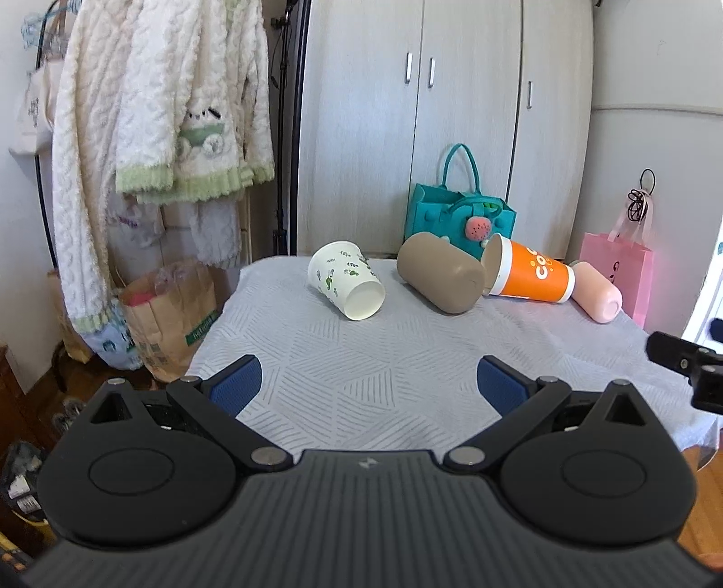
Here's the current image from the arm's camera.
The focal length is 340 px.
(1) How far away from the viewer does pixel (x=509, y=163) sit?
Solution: That's 1001mm.
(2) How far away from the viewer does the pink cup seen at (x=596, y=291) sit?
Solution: That's 401mm.
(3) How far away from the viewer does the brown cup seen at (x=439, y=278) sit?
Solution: That's 382mm.
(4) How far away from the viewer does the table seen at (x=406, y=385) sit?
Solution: That's 282mm.
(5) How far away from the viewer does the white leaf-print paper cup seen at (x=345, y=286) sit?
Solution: That's 353mm.
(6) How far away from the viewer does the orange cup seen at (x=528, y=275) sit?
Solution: That's 417mm.
